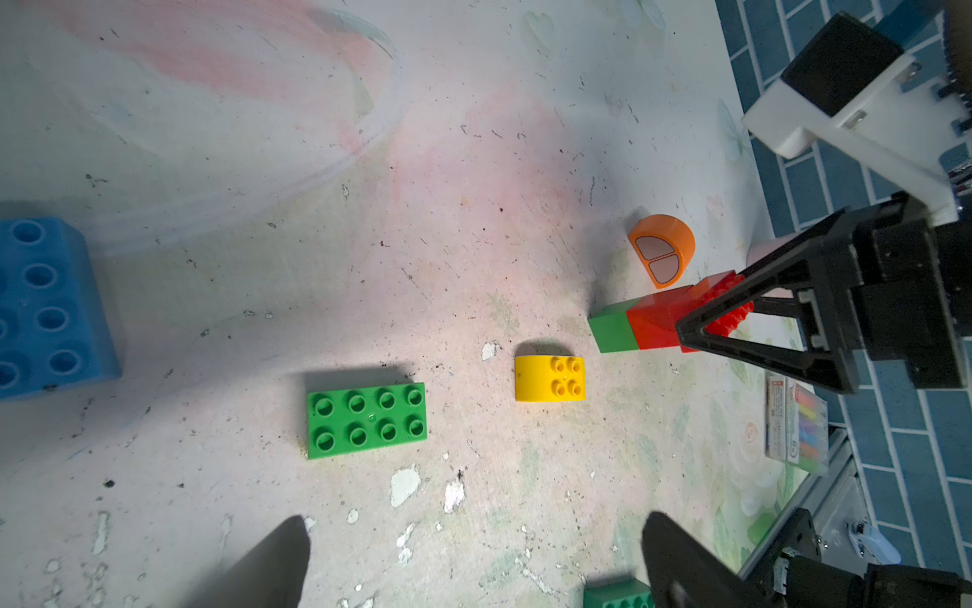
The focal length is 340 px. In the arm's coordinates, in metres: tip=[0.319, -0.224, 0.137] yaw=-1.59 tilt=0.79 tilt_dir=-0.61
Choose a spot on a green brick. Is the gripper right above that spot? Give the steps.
Green brick: at (359, 419)
Spot straight below the gripper: (371, 448)
Offset right in the picture ≈ -0.011 m
Offset up in the picture ≈ 0.018 m
Picture right, in the arm's axes = (cos(yaw), sin(yaw)) = (cos(-1.59), sin(-1.59)) = (-0.019, -1.000)
Picture up, in the arm's axes = (-sin(yaw), cos(yaw)) = (1.000, -0.019)
Move = offset right × picture right + offset up × picture up = -0.011 × (-0.019, -1.000) + 0.018 × (1.000, -0.019) = (0.018, 0.011) m
New position = tip + move = (0.319, -0.224) + (0.018, 0.011) = (0.337, -0.213) m
Distance to move = √(0.018² + 0.011²) = 0.021 m
Lined up (within 0.02 m)? 0.021 ≥ 0.02, so no
